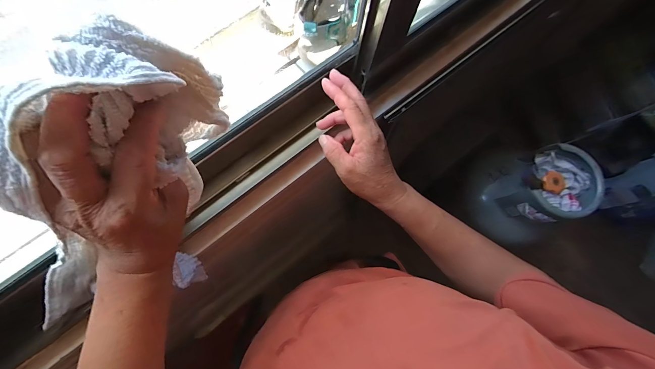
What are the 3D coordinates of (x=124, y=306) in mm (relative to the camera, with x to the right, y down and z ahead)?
(-152, 91, 220)

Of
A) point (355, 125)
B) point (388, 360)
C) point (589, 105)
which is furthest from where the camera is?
point (589, 105)

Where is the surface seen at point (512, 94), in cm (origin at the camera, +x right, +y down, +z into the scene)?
(86.6, -41.9, 137.0)

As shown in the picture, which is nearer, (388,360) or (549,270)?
(388,360)

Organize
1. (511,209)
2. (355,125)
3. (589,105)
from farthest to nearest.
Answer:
1. (589,105)
2. (511,209)
3. (355,125)

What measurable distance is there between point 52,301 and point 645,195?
1883 mm

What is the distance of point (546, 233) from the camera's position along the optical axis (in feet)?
4.383

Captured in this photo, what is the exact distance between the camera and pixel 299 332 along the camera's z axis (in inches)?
11.39

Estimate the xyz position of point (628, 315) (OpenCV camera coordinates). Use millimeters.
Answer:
(1455, 634, 1417)

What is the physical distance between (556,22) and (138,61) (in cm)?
128.3

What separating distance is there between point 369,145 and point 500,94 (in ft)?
4.759

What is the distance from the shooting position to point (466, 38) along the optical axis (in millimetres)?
463

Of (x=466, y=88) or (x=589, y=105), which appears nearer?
(x=589, y=105)

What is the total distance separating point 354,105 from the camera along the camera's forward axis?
0.311m

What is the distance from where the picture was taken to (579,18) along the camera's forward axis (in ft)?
2.948

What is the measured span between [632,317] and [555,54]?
1.352m

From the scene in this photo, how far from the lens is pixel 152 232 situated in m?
0.203

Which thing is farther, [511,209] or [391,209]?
[511,209]

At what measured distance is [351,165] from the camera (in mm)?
311

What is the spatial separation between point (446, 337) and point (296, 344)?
0.142 meters

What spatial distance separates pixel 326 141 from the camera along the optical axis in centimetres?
33.2

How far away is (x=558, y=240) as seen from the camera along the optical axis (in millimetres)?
1336

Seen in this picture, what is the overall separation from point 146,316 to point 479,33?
0.567 m
